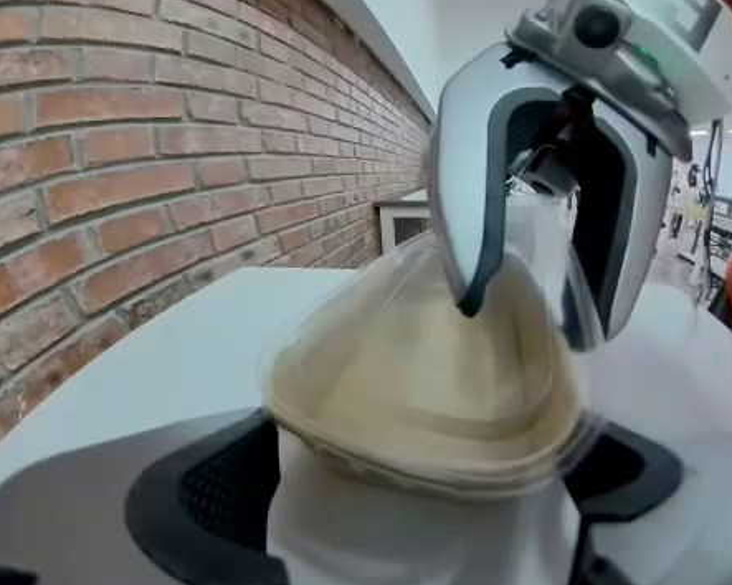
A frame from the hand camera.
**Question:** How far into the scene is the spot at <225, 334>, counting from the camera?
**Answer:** around 23.0 centimetres

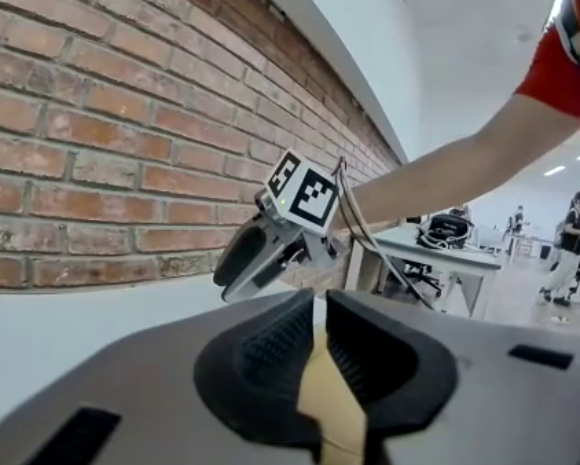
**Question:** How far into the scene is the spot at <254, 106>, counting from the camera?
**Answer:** around 49.1 centimetres

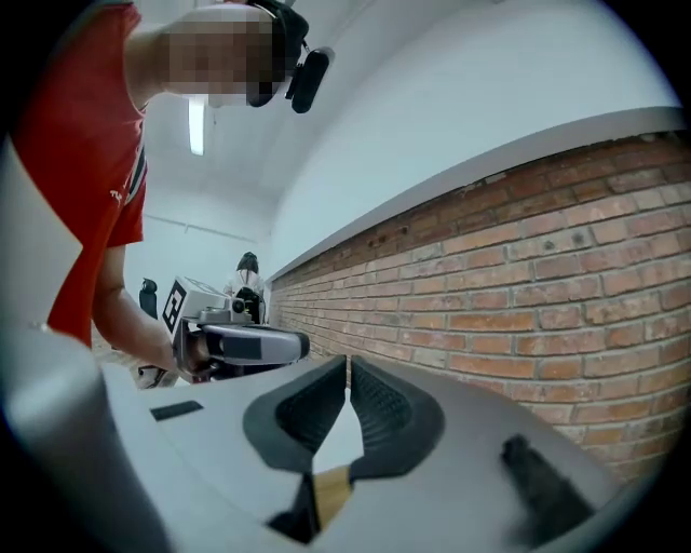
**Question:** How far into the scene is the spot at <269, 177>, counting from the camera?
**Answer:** around 256.4 centimetres

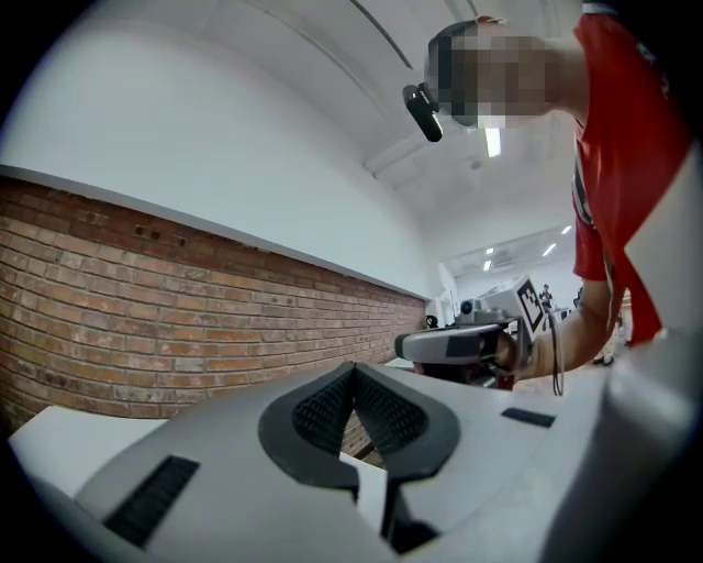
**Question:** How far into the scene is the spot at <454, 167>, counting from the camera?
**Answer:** around 204.9 centimetres

